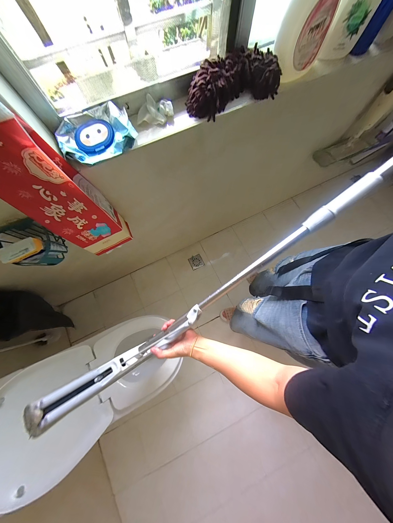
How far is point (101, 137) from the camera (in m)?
0.398
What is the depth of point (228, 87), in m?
0.415
